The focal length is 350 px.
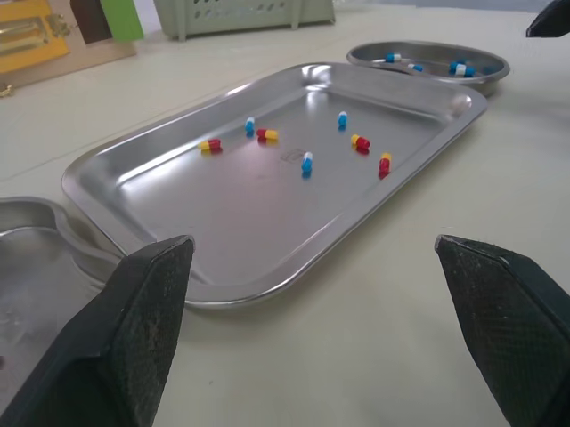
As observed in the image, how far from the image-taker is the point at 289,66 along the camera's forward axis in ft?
1.600

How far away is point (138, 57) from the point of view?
59.7 cm

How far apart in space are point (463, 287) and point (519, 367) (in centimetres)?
2.4

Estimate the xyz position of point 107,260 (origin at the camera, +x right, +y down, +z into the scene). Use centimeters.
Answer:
(-10.3, 2.6, 19.8)

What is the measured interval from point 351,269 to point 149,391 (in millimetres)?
141

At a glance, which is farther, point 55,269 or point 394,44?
point 394,44

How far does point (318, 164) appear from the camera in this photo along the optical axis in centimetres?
27.6

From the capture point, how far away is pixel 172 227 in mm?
229

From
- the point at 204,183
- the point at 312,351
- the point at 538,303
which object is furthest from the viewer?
the point at 204,183

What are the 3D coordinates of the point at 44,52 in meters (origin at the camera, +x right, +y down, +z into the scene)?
(-0.371, -0.249, 0.525)

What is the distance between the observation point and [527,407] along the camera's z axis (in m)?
0.065

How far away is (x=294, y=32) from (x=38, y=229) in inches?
21.94

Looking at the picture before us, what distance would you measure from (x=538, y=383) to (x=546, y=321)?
0.012 m

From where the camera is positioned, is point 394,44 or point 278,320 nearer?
point 278,320

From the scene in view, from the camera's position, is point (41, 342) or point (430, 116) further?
point (430, 116)

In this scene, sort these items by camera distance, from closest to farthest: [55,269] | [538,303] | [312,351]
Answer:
[538,303] → [312,351] → [55,269]

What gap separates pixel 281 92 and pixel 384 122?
0.123 meters

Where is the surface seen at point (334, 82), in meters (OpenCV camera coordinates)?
(0.052, -0.149, 0.389)

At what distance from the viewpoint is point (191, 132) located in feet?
1.033

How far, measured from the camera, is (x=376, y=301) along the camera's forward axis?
0.174 m

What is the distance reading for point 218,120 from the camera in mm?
333

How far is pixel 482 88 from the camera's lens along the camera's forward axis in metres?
0.348

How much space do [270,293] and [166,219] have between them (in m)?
0.124
